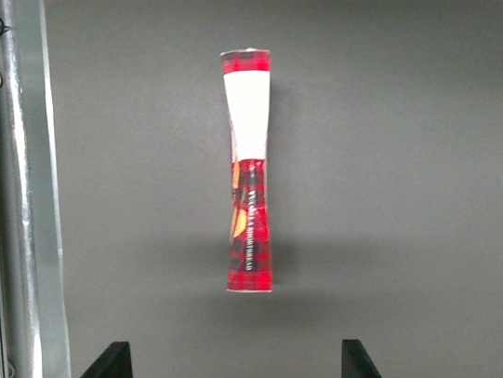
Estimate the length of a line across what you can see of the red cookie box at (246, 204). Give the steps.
True span ≈ 21.1 cm
Edge pixels: (245, 49), (247, 291)
Span in the image = √((247 - 245)² + (291 - 49)²) = 242 px
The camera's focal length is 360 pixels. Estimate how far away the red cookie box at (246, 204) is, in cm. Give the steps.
Depth = focal length × true span / span in the image = 360 × 21.1 / 242 = 31.4 cm
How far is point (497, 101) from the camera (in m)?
0.394
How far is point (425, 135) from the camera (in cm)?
40.3
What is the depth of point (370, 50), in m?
0.394
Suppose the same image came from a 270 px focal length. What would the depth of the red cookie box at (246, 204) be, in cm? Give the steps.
Depth = focal length × true span / span in the image = 270 × 21.1 / 242 = 23.5 cm
